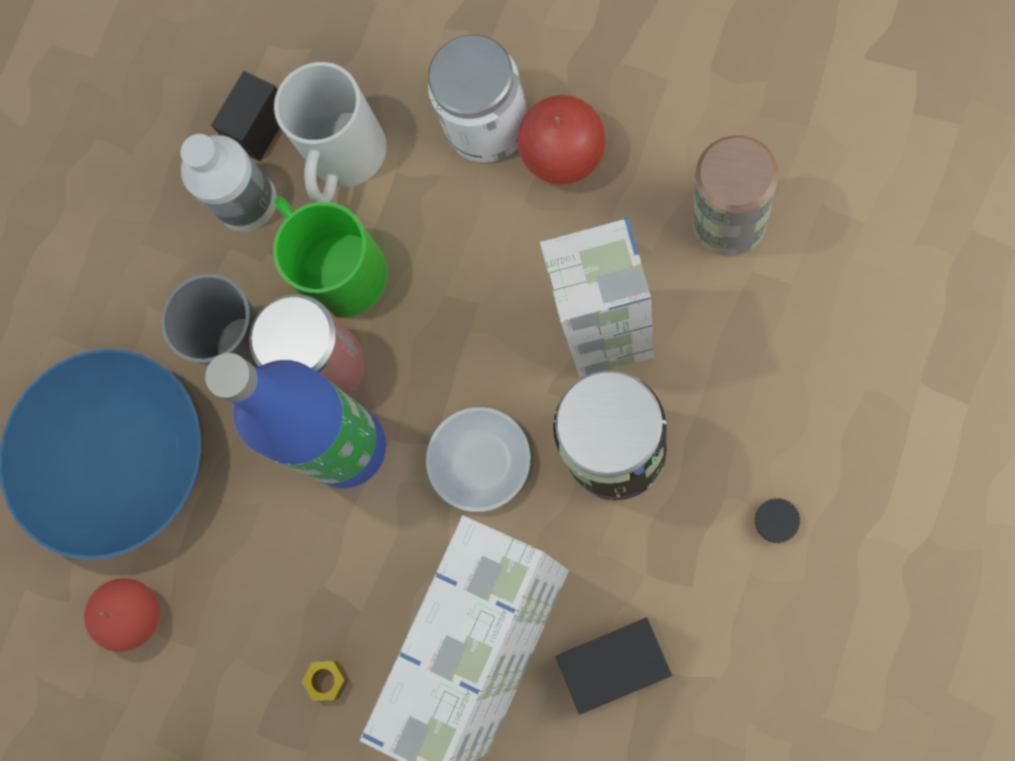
Out of the bottle @ (299, 419) and pixel (343, 685), which one is the farther away? -> Pixel (343, 685).
Out of the box @ (466, 648) and the cap @ (777, 520), which one is the farther away? -> The cap.
Is pixel (222, 296) more distant from the camera than 200 centimeters? -> No.
What's the range from the camera to pixel (300, 256) in cm? -> 111 centimeters.
